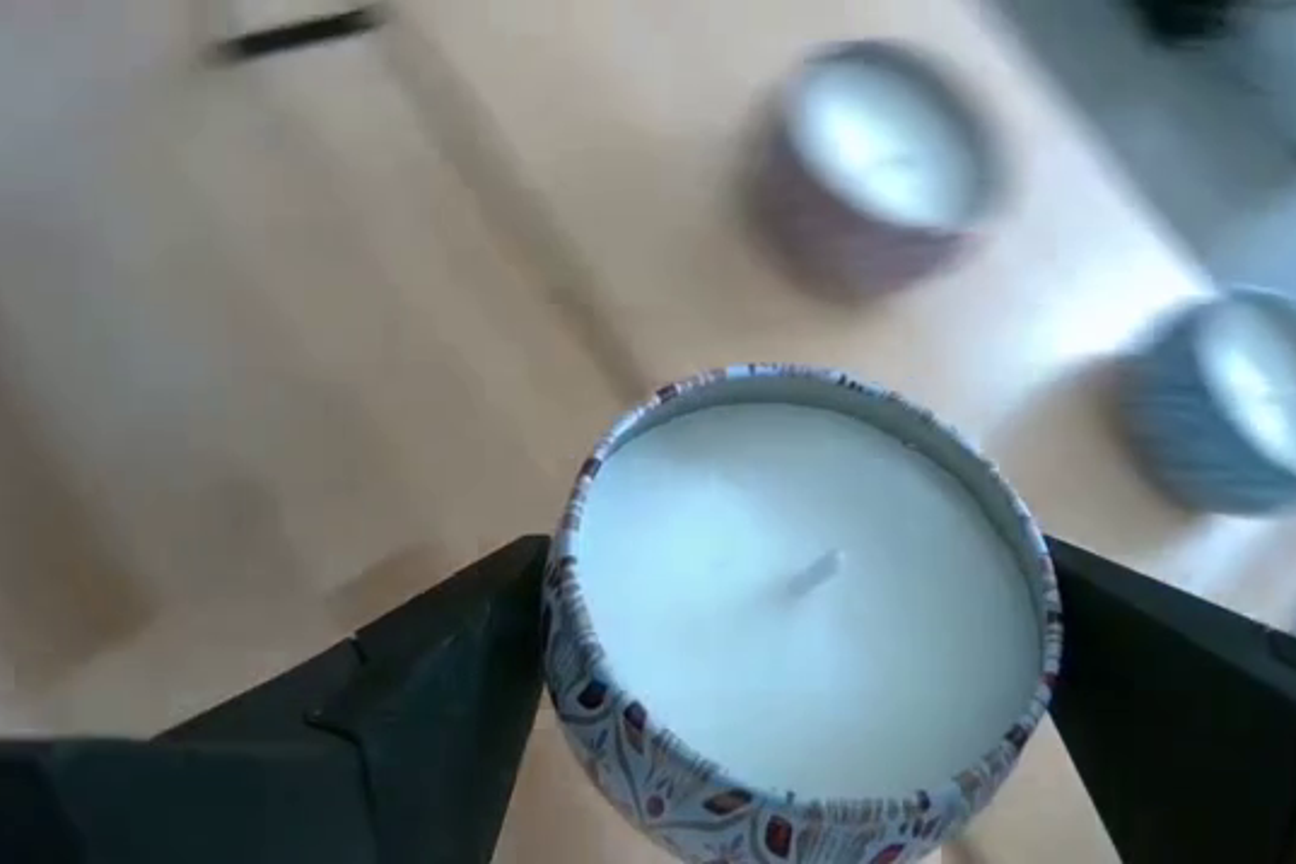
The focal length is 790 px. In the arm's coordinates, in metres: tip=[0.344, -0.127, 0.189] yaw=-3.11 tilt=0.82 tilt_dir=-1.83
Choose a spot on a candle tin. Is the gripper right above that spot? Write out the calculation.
Candle tin: pixel (804, 602)
Spot straight below the gripper: (801, 564)
Gap right in the image ≈ -0.005 m
Gap up in the image ≈ -0.009 m
Image right, in the arm's axes = (cos(yaw), sin(yaw)) = (cos(-3.11), sin(-3.11)) = (-1.000, -0.032)
Image up, in the arm's axes = (-sin(yaw), cos(yaw)) = (0.032, -1.000)
Move = gap right × image right + gap up × image up = -0.005 × (-1.000, -0.032) + (-0.009) × (0.032, -1.000) = (0.005, 0.009) m
New position = tip + move = (0.344, -0.127) + (0.005, 0.009) = (0.349, -0.118) m
Length of the move = √(0.005² + 0.009²) = 0.010 m
Lined up (within 0.02 m)? 0.010 < 0.02, so yes
